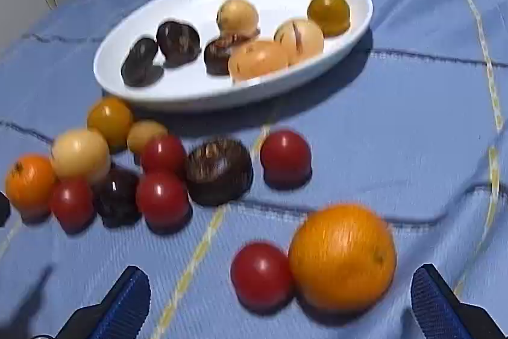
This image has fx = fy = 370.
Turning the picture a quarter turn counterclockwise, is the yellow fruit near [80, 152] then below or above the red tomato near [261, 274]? below
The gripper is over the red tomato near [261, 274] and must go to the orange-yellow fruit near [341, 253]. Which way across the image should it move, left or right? right
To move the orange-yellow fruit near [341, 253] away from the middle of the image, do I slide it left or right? right
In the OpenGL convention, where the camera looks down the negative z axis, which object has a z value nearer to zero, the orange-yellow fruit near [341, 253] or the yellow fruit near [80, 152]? the orange-yellow fruit
